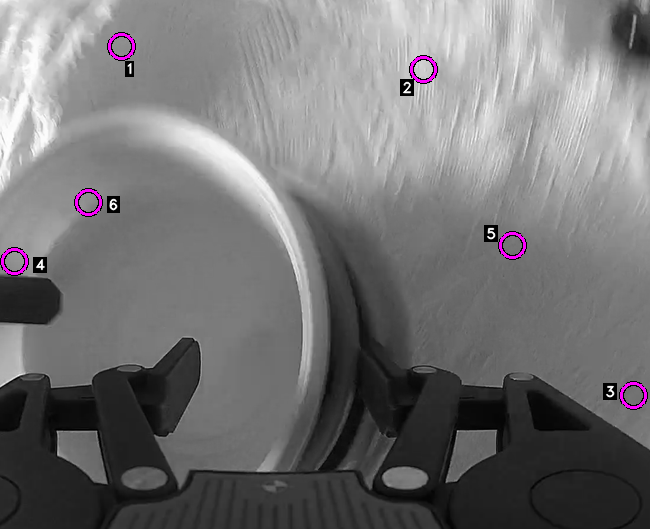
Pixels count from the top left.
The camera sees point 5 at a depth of 228 mm.
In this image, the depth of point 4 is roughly 134 mm.
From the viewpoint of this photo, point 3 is 196 mm away.
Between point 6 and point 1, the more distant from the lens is point 1.
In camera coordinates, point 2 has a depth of 256 mm.
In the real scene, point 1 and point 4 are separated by 204 mm, point to point.
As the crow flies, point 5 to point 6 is 208 mm.
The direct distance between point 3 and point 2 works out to 233 mm.
